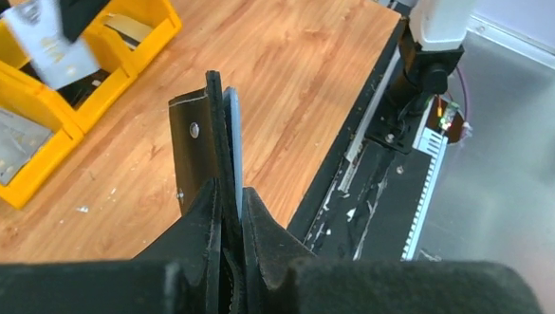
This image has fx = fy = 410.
<question>Estimate, in the real 3D scene, the distance from point x=339, y=195 to point x=407, y=106.</question>
<answer>18.6 centimeters.</answer>
<question>Say which is nearer to the lens: point x=305, y=45 or point x=6, y=129.</question>
<answer>Point x=6, y=129.</answer>
<question>Estimate the true distance between point x=167, y=121 and point x=6, y=129.</question>
<answer>20.9 centimeters.</answer>
<question>Tell me the distance between point x=305, y=45 and point x=526, y=82.</question>
<answer>40.6 centimeters.</answer>
<question>Can you tell me whether point x=526, y=82 or point x=407, y=106 is closer to the camera?</question>
<answer>Point x=407, y=106.</answer>
<question>Estimate the distance between the camera and point x=104, y=157.</question>
<answer>52.2 centimeters.</answer>
<question>camera to point x=167, y=121 distance pls</question>
<answer>57.0 centimeters.</answer>
<question>Let me know the depth of point x=339, y=195.</question>
<answer>57.0 centimeters.</answer>
